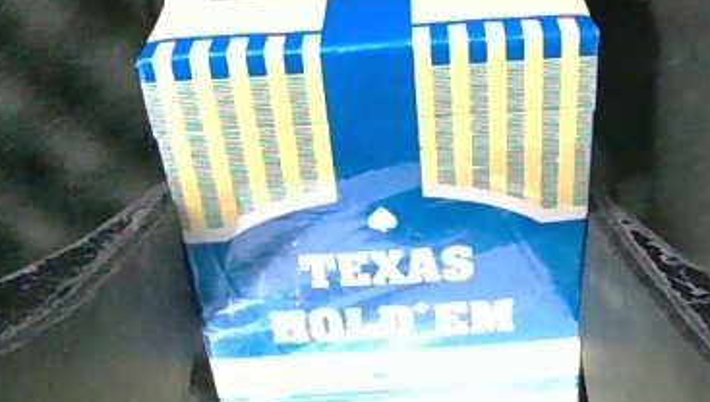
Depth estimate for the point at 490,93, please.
The point at 490,93 sits 11.6 cm from the camera.
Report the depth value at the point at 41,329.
The camera sees the point at 41,329 at a depth of 8.7 cm.
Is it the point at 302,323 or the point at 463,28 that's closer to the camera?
Of the point at 302,323 and the point at 463,28, nearest the camera position is the point at 463,28.
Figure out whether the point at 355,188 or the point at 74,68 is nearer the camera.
Of the point at 74,68 and the point at 355,188, the one in front from the camera's view is the point at 355,188.
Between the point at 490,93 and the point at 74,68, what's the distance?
The estimated distance from the point at 74,68 to the point at 490,93 is 10.0 cm.
